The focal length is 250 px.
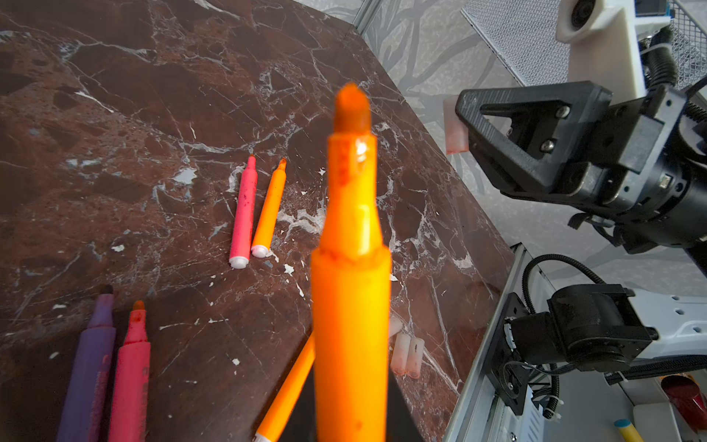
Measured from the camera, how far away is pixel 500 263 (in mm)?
520

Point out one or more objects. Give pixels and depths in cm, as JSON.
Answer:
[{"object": "purple pen", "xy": [89, 367], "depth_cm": 13.6}, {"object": "orange pen", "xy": [350, 229], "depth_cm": 4.2}, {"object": "translucent pen cap", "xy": [455, 132], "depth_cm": 17.5}, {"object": "red-pink pen", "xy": [130, 375], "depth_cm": 14.3}]

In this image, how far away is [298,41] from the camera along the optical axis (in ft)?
1.534

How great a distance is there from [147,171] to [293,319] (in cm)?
17.4

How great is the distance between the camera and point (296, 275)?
9.70 inches

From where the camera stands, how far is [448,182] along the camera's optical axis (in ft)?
1.828

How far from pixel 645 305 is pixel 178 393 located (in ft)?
1.520

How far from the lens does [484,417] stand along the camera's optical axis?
29.8 centimetres

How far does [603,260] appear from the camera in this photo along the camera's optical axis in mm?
554

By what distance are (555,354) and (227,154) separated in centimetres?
47.4

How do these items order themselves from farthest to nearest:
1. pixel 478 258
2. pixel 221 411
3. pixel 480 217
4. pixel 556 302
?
pixel 480 217, pixel 478 258, pixel 556 302, pixel 221 411

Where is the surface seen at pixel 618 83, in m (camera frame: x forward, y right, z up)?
(0.160, 0.172, 0.082)

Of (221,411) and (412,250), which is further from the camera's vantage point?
(412,250)

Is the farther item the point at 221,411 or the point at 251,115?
the point at 251,115

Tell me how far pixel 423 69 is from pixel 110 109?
676mm

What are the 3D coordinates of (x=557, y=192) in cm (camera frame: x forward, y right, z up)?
(15.6, 12.9, 1.6)

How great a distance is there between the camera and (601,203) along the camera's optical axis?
0.478 feet

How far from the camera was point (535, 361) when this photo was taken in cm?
35.6
